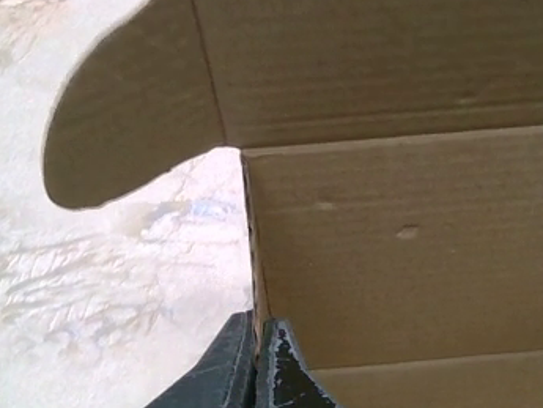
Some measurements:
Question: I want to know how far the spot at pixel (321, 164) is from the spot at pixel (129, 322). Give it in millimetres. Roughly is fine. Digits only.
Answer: 151

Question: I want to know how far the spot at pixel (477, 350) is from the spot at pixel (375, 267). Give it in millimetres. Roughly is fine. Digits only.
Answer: 53

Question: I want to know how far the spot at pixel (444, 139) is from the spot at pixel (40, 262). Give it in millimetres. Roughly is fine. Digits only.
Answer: 212

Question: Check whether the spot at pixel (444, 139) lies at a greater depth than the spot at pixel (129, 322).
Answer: nope

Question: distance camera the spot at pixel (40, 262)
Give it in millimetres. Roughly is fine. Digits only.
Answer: 284

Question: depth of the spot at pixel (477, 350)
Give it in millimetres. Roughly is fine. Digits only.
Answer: 188

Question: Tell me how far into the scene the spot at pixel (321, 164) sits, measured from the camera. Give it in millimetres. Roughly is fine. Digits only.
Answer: 140

